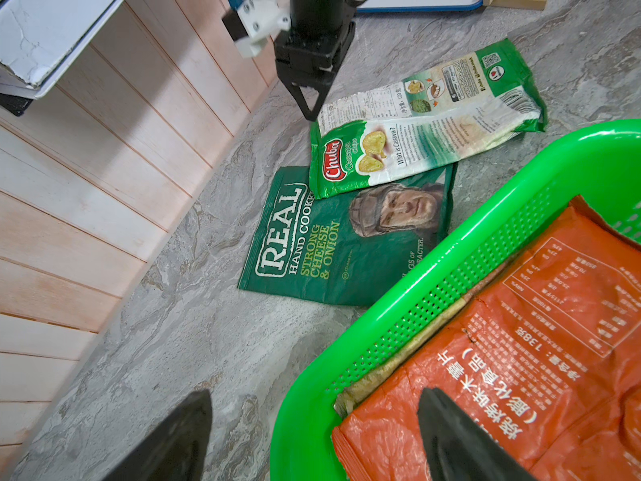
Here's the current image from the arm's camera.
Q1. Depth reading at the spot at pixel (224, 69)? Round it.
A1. 19 in

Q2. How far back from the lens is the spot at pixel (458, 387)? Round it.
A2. 8 in

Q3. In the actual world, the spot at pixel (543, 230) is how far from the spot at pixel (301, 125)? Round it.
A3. 14 in

